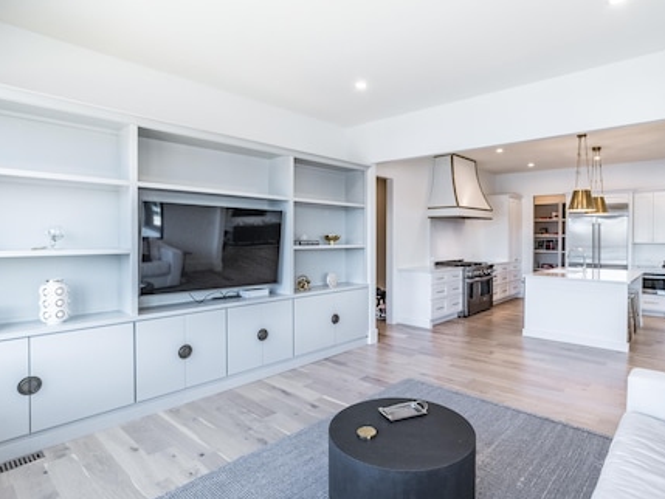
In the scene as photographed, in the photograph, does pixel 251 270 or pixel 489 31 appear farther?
pixel 251 270

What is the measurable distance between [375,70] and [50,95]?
2356 millimetres

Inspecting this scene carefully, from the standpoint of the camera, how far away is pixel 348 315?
4.83m

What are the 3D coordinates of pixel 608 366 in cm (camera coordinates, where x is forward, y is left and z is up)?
(402, -284, -120)

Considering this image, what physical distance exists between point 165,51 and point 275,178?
1600 mm

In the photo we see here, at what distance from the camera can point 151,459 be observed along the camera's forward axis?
2633 mm

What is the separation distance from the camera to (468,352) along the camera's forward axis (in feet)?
15.4

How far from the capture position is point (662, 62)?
114 inches

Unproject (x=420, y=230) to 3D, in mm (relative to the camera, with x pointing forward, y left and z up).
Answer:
(6799, -1515, 332)

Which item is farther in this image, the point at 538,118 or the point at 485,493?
the point at 538,118

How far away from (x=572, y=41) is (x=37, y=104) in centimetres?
366

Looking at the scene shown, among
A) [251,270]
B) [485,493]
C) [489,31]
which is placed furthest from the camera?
[251,270]

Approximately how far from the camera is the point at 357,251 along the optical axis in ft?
17.3

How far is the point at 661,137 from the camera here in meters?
5.06

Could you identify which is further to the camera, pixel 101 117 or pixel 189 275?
pixel 189 275

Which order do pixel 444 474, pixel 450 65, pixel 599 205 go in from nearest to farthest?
1. pixel 444 474
2. pixel 450 65
3. pixel 599 205

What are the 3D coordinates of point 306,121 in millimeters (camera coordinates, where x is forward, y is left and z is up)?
(4895, 291, 1530)

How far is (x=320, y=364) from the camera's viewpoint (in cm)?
436

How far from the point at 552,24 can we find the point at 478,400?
284 cm

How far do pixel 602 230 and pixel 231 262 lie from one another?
22.3ft

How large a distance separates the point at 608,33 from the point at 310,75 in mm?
2301

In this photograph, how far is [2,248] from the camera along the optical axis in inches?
118

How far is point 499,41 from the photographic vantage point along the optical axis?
283cm
